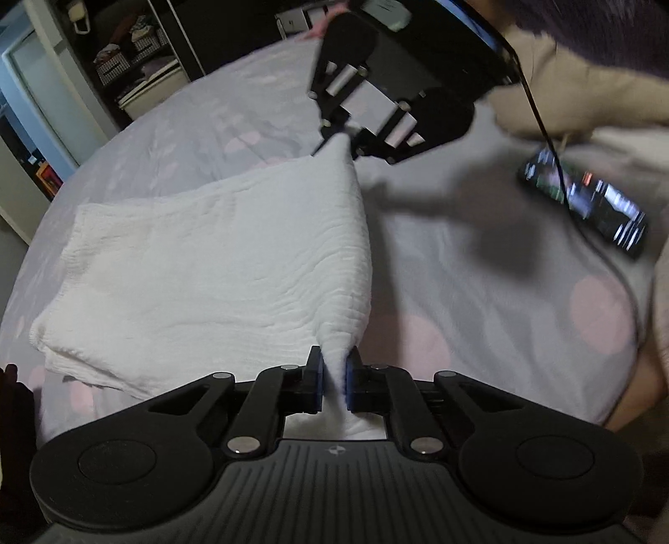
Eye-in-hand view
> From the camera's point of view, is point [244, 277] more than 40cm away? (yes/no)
No
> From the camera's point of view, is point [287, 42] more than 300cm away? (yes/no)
No
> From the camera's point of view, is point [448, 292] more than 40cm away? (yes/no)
No
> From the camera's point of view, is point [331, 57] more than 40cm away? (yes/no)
No
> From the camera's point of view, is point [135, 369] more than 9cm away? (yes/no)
Yes
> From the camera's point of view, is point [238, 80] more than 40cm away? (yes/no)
Yes
